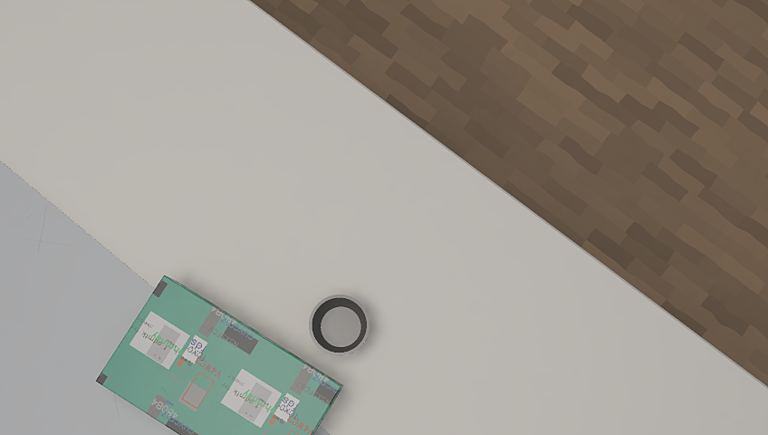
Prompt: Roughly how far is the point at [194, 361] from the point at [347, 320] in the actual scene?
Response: ~0.132 meters.

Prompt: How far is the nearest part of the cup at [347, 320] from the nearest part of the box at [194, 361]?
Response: ~0.015 meters.

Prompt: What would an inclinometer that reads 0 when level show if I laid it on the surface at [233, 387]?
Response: ~0°.

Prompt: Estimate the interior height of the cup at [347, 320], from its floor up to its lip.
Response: ~0.031 meters.

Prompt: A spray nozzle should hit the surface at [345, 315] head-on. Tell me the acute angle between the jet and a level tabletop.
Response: ~90°.

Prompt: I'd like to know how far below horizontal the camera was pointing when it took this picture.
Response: ~82°.

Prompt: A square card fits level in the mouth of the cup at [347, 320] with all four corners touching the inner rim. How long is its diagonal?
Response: ~0.044 meters.

